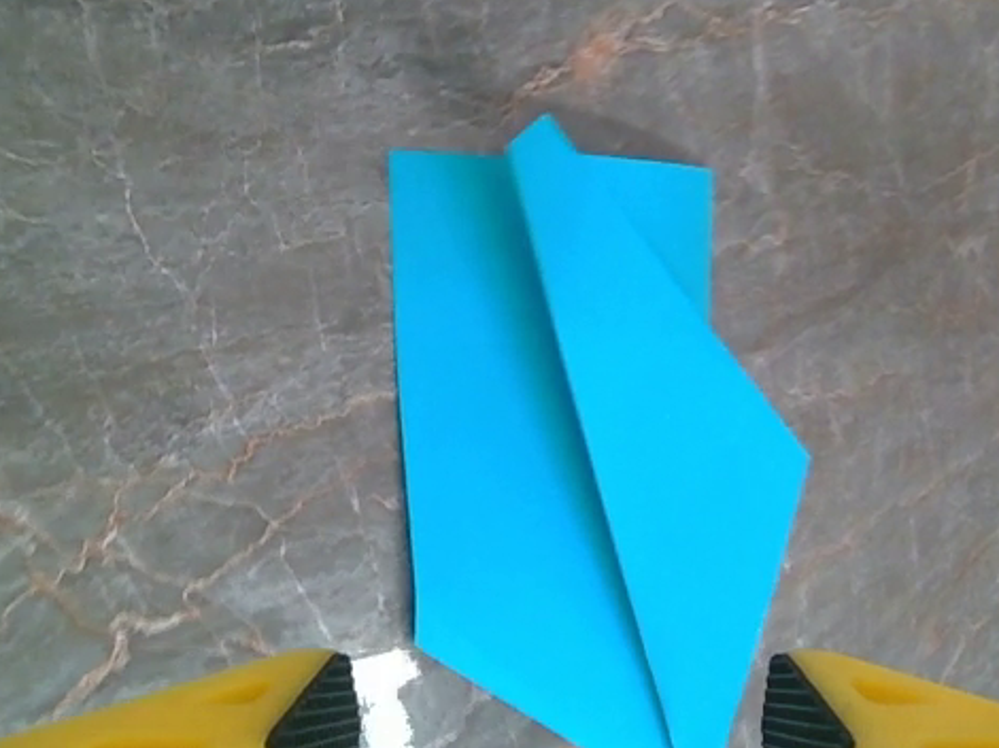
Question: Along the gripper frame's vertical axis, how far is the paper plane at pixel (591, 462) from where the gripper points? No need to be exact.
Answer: Down: 1 inch

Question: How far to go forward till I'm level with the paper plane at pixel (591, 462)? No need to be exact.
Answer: 4 inches

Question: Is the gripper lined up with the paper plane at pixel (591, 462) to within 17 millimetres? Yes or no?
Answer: No

